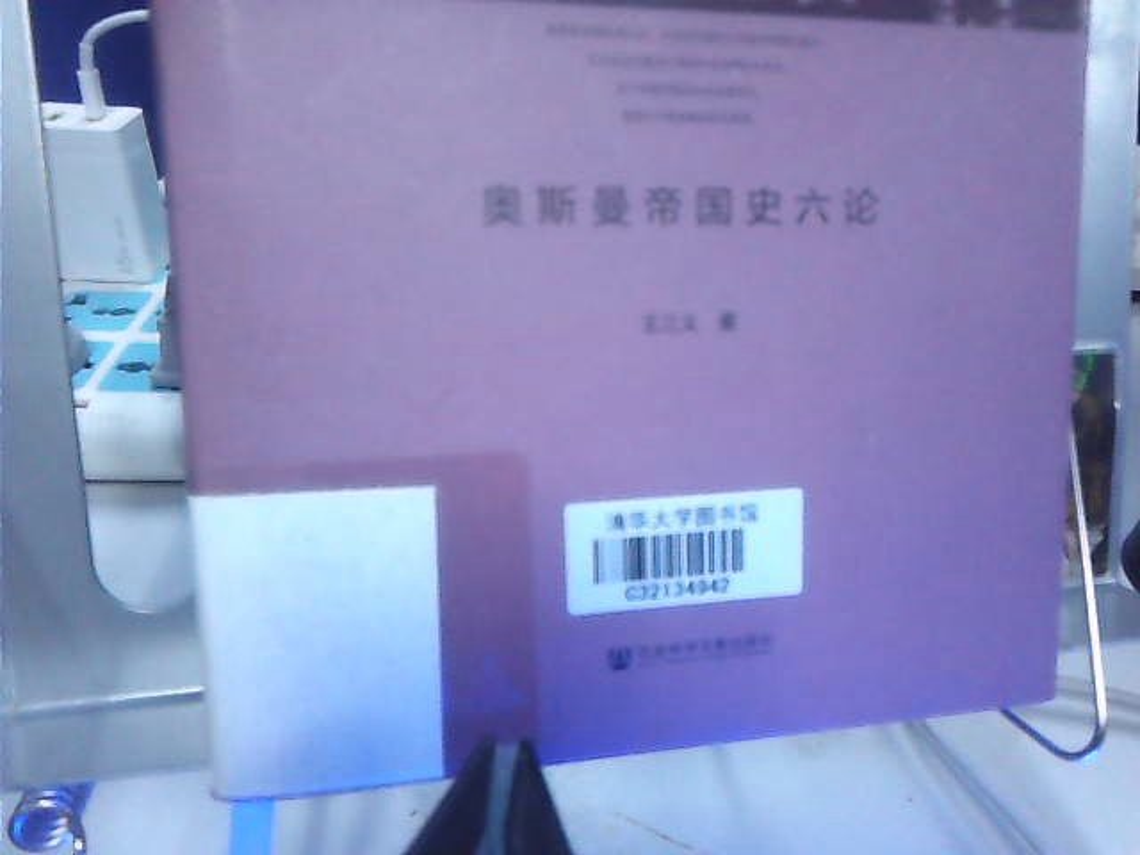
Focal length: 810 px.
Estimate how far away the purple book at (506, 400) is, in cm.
13.6
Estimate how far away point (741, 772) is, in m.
0.241
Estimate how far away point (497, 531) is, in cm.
12.8
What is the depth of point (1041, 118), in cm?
13.6
